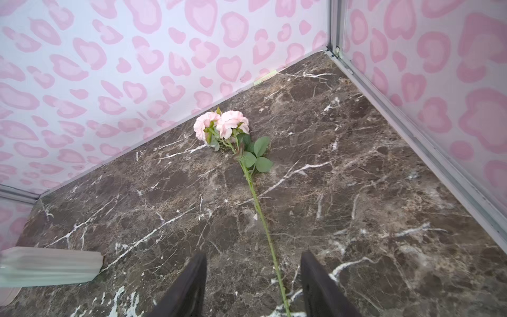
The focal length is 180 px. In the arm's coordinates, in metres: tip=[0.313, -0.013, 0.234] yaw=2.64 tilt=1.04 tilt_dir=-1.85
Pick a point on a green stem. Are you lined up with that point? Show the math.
Green stem: at (243, 167)
Where the gripper would land if it went straight down: (304, 268)
Error right in the picture ~ -0.094 m
Error up in the picture ~ 0.167 m
Picture right, in the arm's axes = (cos(yaw), sin(yaw)) = (cos(2.64), sin(2.64)) = (-0.877, 0.481)
Picture up, in the arm's axes = (-sin(yaw), cos(yaw)) = (-0.481, -0.877)
Move = error right * picture right + error up * picture up = -0.094 * (-0.877, 0.481) + 0.167 * (-0.481, -0.877) = (0.002, -0.192) m
Goal = tip + move = (0.313, -0.013) + (0.002, -0.192) = (0.315, -0.205) m
Distance to move = sqrt(0.002**2 + (-0.192)**2) = 0.192 m
Lined up (within 0.02 m)? 0.192 >= 0.02, so no
